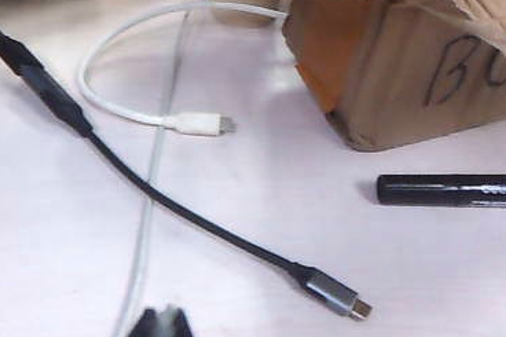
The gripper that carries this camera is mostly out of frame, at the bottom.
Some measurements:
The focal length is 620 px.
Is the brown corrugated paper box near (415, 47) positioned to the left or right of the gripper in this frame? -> Right
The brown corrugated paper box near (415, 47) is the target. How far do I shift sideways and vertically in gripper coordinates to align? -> 9.8 cm to the right, then 5.3 cm down
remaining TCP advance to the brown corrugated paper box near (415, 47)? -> 20.7 cm
